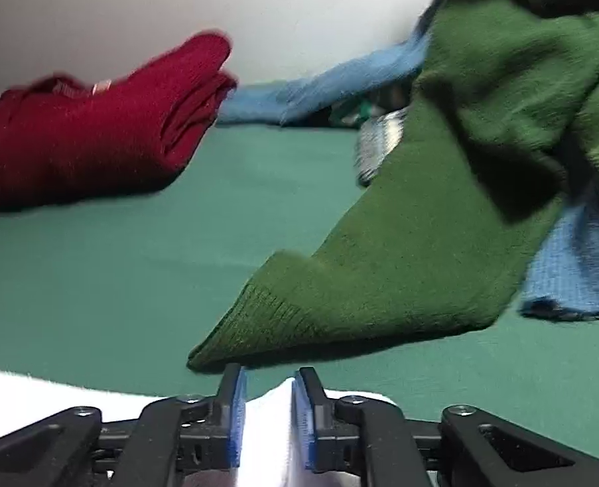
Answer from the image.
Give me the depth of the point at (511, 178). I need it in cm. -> ~25.9 centimeters
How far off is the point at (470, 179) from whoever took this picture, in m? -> ~0.284 meters
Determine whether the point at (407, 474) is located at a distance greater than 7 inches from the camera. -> no
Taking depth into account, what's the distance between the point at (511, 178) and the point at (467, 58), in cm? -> ~8.2 centimeters
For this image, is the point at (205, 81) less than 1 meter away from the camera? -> yes
